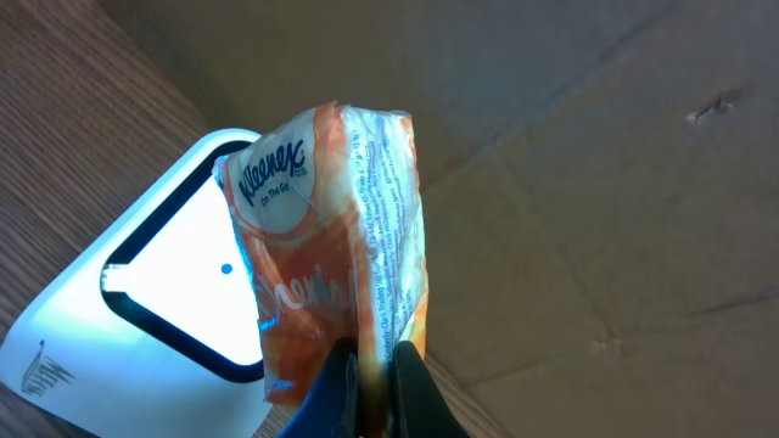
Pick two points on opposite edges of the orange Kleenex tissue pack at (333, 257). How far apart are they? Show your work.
True size ~ 4.7 cm
Edge pixels: (247, 267), (424, 247)
Size in pixels = sqrt((424 - 247)**2 + (267 - 247)**2) = 178 px
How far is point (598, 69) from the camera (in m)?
0.177
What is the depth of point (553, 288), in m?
0.244
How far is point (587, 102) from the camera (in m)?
0.185
